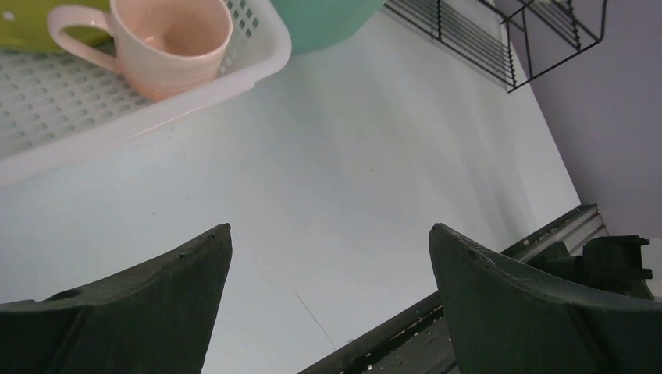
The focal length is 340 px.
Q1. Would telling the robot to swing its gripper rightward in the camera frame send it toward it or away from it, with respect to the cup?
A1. Away from it.

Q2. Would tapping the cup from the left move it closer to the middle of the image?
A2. Yes.

